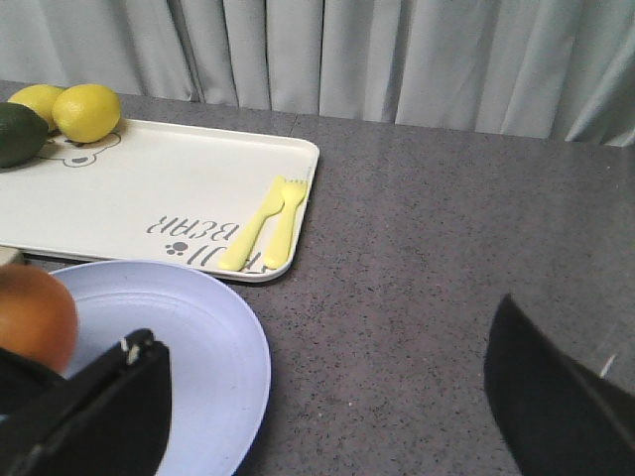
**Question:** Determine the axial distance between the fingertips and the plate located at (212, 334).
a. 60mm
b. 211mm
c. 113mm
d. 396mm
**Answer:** b

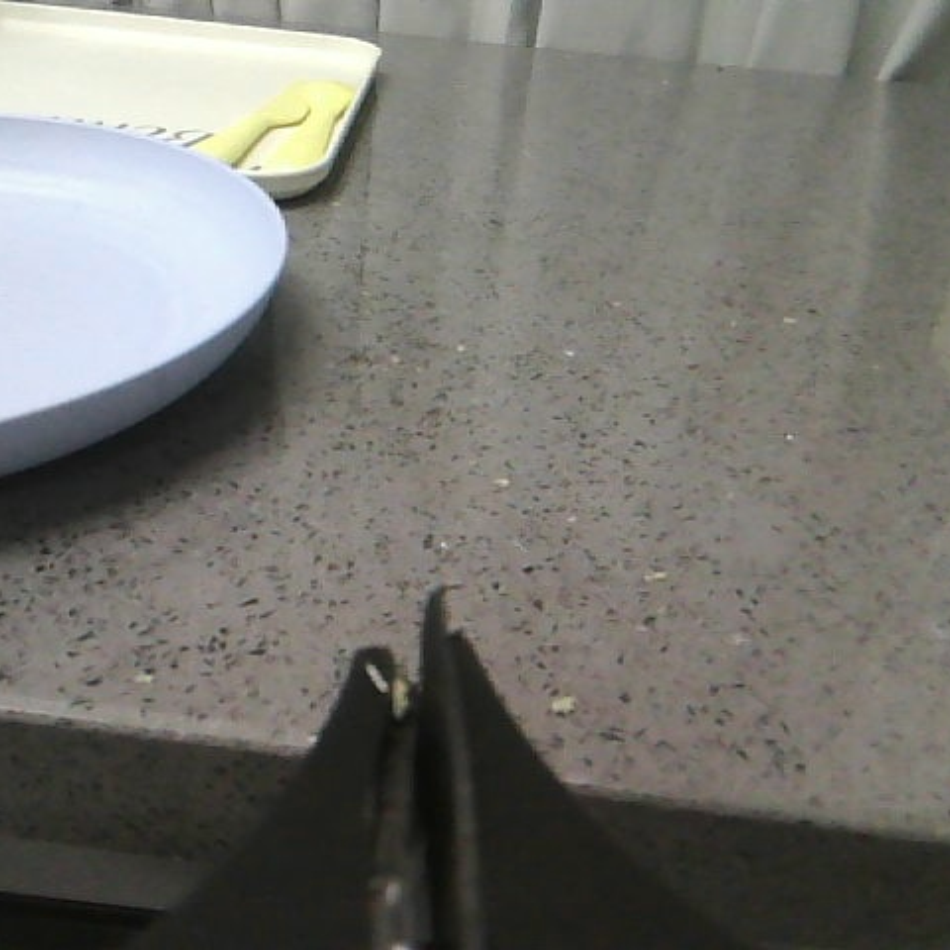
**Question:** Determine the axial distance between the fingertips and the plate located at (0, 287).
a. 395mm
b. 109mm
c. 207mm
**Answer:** c

